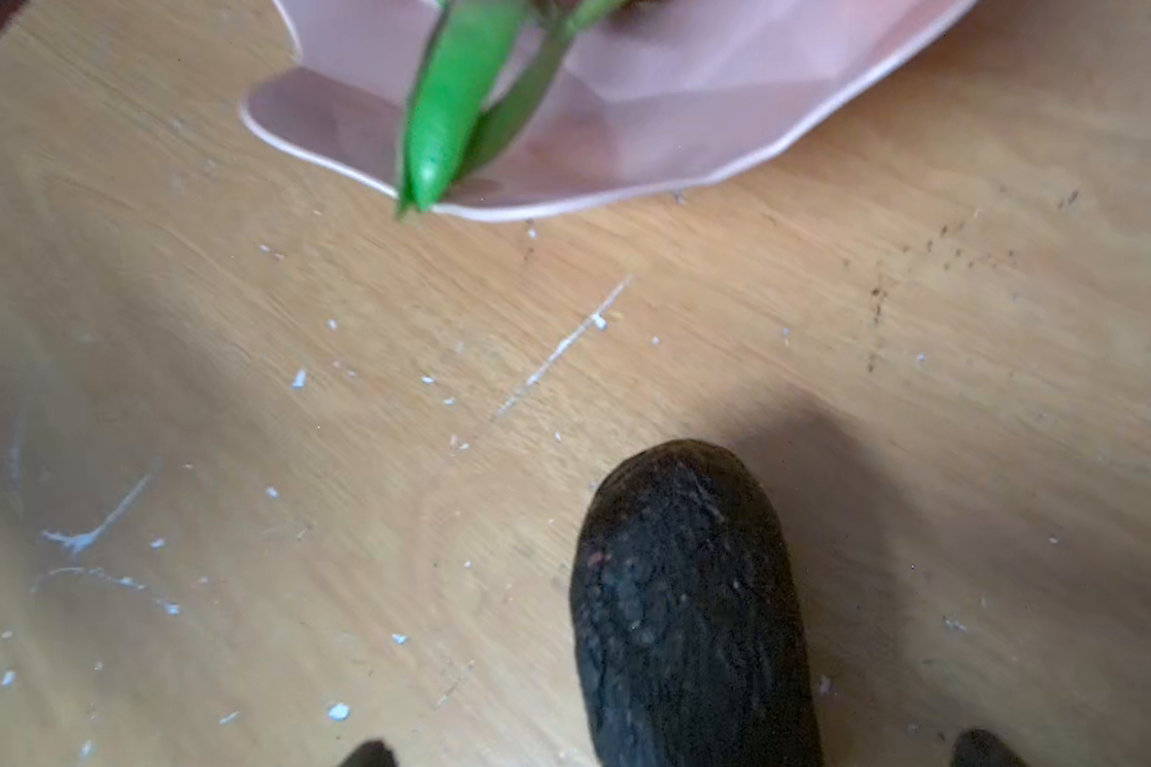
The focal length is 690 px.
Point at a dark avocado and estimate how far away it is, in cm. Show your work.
Position in the image: (684, 598)
Edges: (589, 723), (810, 686)
Size in the image = √((810 - 589)² + (723 - 686)²) = 224 px
Physical size ≈ 4.4 cm
Distance = focal length · physical size / size in the image = 690 · 4.4 / 224 = 13.6 cm
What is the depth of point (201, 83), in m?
0.32
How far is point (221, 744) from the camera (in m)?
0.20
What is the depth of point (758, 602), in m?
0.14
